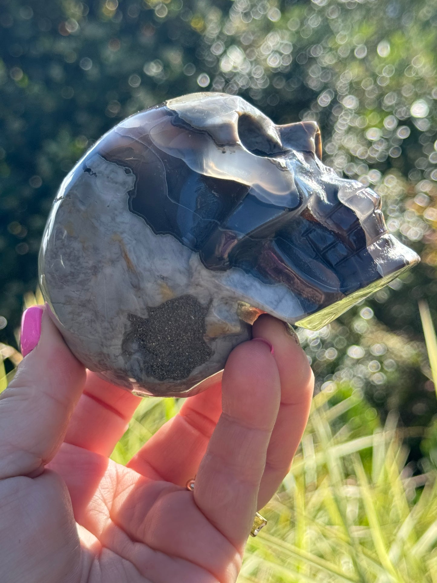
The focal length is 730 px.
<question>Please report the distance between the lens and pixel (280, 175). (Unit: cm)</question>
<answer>15.9 cm</answer>
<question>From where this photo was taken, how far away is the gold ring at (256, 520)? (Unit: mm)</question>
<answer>193 mm</answer>
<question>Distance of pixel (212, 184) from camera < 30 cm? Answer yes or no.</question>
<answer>yes</answer>
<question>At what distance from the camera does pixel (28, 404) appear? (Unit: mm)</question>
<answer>160 mm</answer>
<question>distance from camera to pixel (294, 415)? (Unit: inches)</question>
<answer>7.1 in</answer>
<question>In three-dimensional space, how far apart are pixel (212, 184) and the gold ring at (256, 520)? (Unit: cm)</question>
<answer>9.2 cm</answer>
